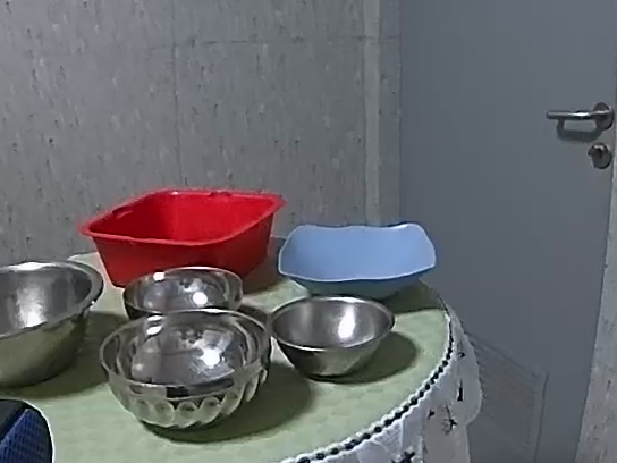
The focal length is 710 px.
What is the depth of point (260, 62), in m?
2.118
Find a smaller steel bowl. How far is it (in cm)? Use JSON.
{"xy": [328, 338], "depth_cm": 71.4}
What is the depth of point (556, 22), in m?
1.560
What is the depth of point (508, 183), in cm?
182.2
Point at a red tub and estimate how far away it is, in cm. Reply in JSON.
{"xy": [195, 210], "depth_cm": 119.4}
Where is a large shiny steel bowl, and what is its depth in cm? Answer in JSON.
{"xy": [7, 344], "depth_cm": 68.2}
